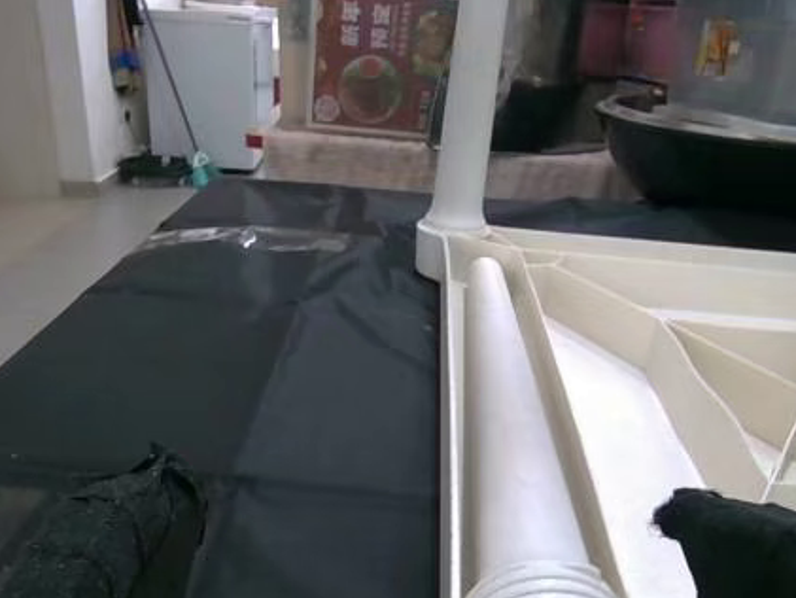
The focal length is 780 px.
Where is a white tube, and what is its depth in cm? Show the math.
Pixel: (462, 163)
Edges: (448, 89), (495, 94)
Span in pixels = sqrt((495 - 448)^2 + (94 - 89)^2) = 47 px
Real span ≈ 3.3 cm
Distance from the camera = focal length * real span / span in pixels = 780 * 3.3 / 47 = 54.8 cm
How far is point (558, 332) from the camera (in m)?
0.495
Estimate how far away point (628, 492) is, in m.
0.330
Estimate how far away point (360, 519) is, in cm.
31.5
